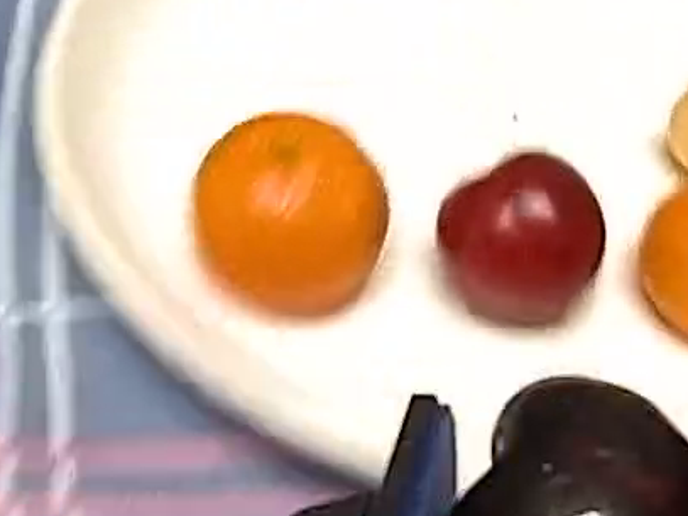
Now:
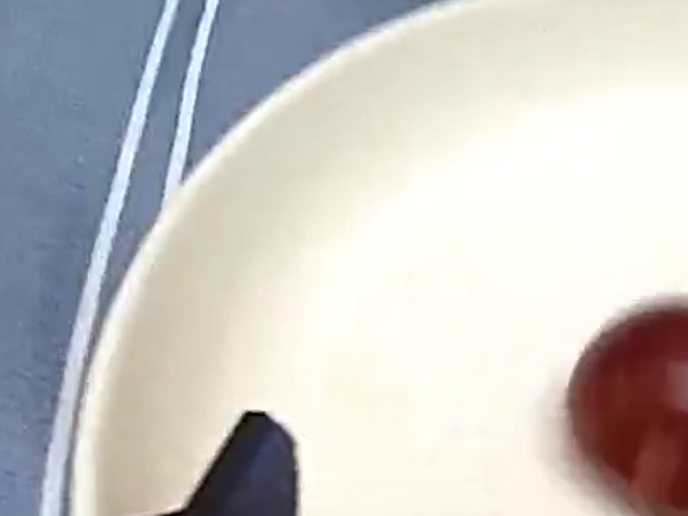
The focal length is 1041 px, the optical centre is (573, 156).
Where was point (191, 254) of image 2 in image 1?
out of view
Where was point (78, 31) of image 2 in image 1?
out of view
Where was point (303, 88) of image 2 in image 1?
out of view
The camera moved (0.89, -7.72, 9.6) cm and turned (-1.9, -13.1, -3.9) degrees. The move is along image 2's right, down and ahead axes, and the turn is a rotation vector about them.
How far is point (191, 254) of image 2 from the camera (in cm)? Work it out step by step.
In image 1: out of view, so can't triangulate
Estimated depth ≈ 18.5 cm
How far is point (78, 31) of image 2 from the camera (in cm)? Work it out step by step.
In image 1: out of view, so can't triangulate
Estimated depth ≈ 26.0 cm
